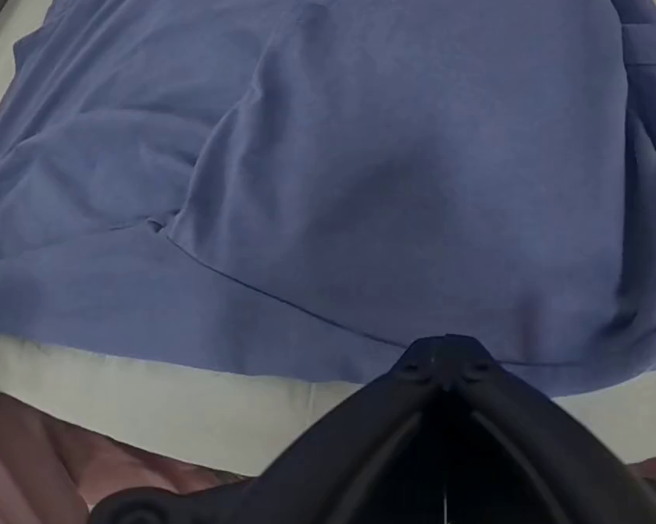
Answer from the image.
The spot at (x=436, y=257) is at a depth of 16.1 cm.
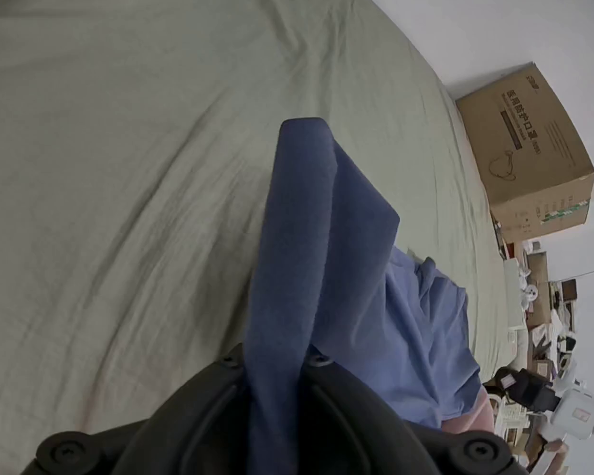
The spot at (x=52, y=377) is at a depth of 7.8 cm.
